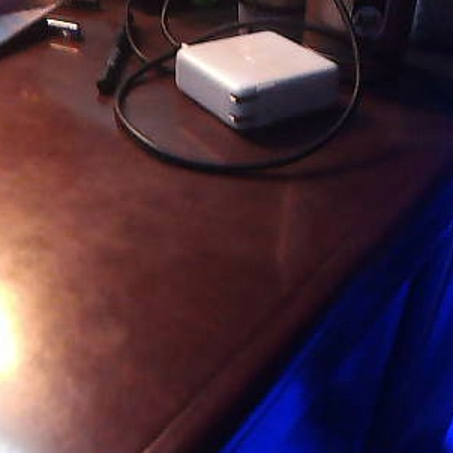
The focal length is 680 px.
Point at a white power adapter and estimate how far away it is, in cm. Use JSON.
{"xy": [254, 78], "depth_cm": 40.5}
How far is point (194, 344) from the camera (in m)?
0.265
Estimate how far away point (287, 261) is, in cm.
30.9
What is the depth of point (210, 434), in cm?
23.4
